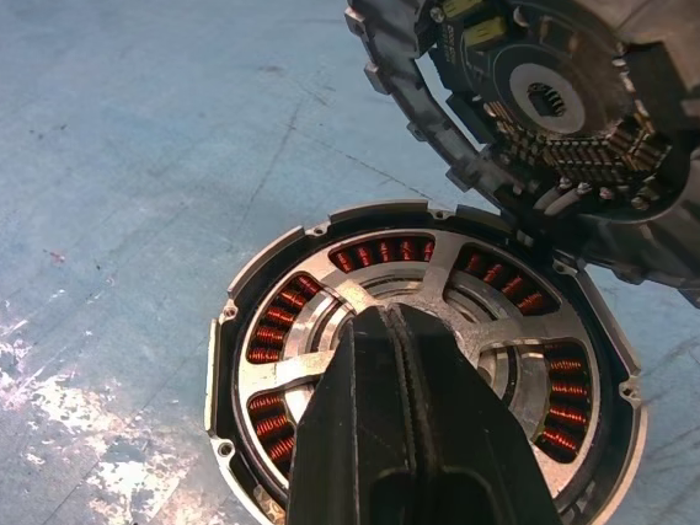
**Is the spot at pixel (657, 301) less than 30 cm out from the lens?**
Yes.

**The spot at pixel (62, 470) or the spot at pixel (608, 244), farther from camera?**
spot at pixel (62, 470)

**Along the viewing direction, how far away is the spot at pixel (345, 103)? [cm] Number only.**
23.7

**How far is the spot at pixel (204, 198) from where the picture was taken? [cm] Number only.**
19.6

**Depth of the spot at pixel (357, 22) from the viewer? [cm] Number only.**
9.4

